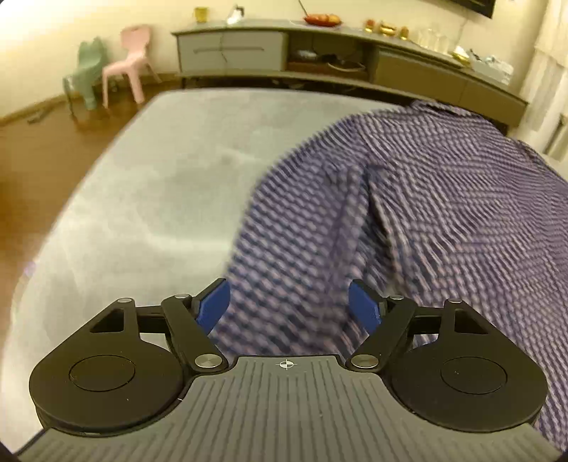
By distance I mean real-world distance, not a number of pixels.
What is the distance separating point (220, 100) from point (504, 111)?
1.82 meters

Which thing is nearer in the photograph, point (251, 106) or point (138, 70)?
point (251, 106)

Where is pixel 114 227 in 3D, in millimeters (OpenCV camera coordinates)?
(-164, 4, 209)

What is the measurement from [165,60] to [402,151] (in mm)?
1926

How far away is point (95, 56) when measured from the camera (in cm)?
127.3

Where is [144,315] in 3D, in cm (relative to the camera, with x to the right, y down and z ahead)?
(-5.1, 3.3, 8.0)

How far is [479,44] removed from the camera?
115.2 cm

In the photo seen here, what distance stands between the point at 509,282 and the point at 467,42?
192.0 cm

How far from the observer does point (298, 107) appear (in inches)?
14.43

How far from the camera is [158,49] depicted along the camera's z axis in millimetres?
1418

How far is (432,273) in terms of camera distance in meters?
0.18

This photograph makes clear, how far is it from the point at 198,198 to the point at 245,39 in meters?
1.33

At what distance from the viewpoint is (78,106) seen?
4.903 feet

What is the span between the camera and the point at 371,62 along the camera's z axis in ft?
4.03

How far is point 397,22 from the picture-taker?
1.21 metres

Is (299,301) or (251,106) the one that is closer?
(299,301)

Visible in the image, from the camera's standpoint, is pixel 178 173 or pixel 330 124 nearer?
pixel 178 173

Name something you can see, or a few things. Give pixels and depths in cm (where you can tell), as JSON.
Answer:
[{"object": "brown wooden floor", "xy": [42, 141]}, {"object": "long low grey cabinet", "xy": [319, 57], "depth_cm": 134.0}, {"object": "small pink chair", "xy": [130, 60], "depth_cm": 129.9}, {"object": "green chair", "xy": [85, 67]}, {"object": "pale grey table", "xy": [149, 198], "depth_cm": 23.5}]
